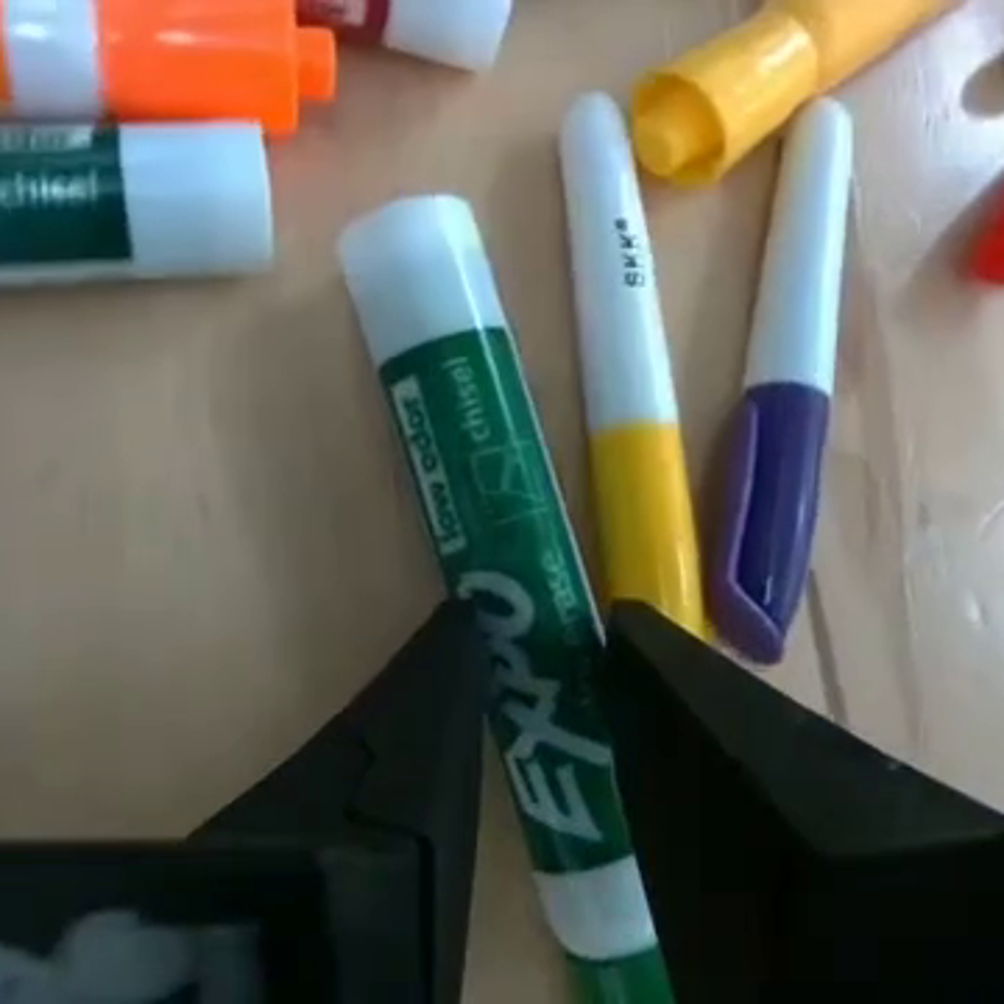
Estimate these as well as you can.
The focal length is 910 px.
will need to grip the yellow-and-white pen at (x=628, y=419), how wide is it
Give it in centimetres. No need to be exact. The estimated width of the yellow-and-white pen at (x=628, y=419) is 1 cm.
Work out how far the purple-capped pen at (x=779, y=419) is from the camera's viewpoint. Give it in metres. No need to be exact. The purple-capped pen at (x=779, y=419) is at a depth of 0.11 m.
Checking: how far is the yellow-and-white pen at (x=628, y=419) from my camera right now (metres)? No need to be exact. The depth of the yellow-and-white pen at (x=628, y=419) is 0.10 m.
